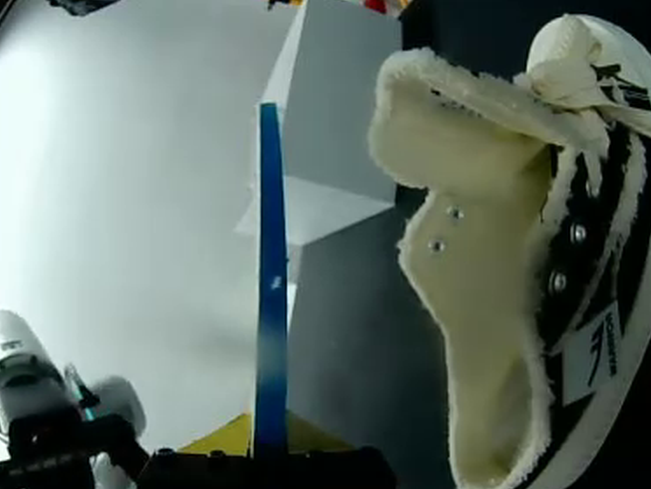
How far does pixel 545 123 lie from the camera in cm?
10.1

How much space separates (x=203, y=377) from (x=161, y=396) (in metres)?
0.21

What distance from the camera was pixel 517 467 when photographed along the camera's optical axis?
0.13 m

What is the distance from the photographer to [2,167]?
122.1cm

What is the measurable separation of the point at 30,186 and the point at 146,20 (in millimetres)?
1028

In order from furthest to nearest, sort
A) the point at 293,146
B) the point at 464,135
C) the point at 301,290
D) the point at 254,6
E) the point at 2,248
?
the point at 254,6
the point at 2,248
the point at 301,290
the point at 293,146
the point at 464,135

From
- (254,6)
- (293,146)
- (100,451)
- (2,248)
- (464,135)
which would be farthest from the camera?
(254,6)

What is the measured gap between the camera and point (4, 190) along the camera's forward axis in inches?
47.96

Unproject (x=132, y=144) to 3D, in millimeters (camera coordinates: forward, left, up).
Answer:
(1444, 835, 466)

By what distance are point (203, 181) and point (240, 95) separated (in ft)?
1.51

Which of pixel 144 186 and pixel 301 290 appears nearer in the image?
pixel 301 290

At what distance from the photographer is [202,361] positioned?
145.5 centimetres

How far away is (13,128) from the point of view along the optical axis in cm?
125.0

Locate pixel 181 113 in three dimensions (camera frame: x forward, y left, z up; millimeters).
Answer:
(1526, 633, 615)

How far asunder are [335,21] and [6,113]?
1.80 metres

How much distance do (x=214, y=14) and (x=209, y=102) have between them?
560 millimetres

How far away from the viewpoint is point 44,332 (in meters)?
1.23

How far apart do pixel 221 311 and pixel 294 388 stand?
97.4cm

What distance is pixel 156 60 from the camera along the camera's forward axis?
1509 millimetres

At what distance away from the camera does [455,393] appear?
17.1 centimetres

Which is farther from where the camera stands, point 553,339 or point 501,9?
point 501,9

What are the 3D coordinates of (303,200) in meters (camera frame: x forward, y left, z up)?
(0.452, 0.026, 0.054)

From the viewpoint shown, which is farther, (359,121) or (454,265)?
(359,121)
